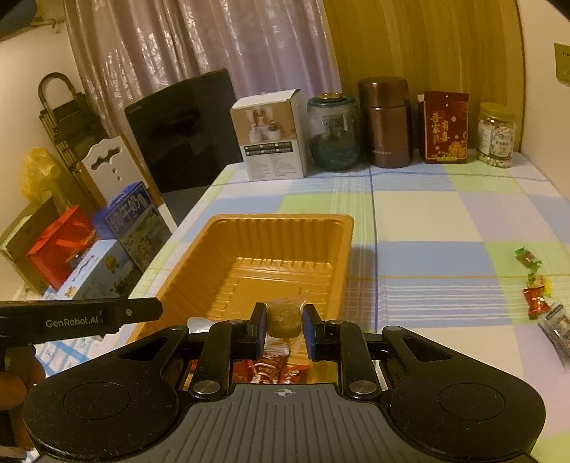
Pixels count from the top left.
<question>Estimate the true distance between the surface at (121,113) and the surface at (63,251). In cm, please.</question>
<answer>approx. 129.6 cm</answer>
<question>Give me the depth of the surface at (285,227). In cm, please.</question>
<answer>approx. 36.6 cm</answer>
<question>Estimate depth: the surface at (342,82). In cm, please.</question>
<answer>approx. 52.4 cm</answer>
<question>Between the surface at (63,251) and the surface at (121,113), which is at greater depth?</question>
<answer>the surface at (121,113)</answer>
<question>What's the z-distance of the surface at (208,212) from the camera? In cm, please.</question>
<answer>approx. 55.2 cm</answer>
<question>Quick one: depth of the surface at (144,75)? In cm, please.</question>
<answer>approx. 130.6 cm</answer>
<question>Depth to the surface at (267,27), please. In cm, please.</question>
<answer>approx. 106.4 cm</answer>
<question>How far are the surface at (342,82) and the surface at (267,27) from each other? In cm, please.</question>
<answer>approx. 98.0 cm</answer>
